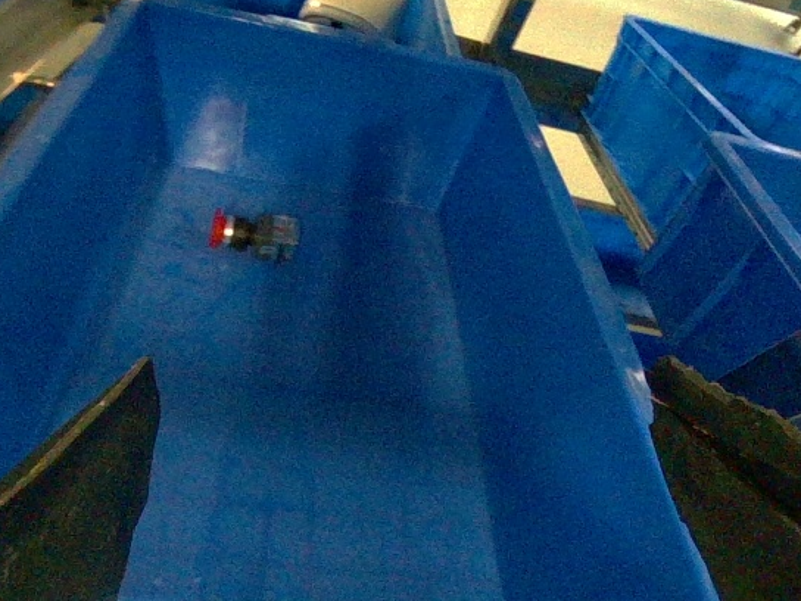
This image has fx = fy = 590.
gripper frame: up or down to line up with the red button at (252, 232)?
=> Go down.
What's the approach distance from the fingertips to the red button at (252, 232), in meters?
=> Estimated 0.401 m.
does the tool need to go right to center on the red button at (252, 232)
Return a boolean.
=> false
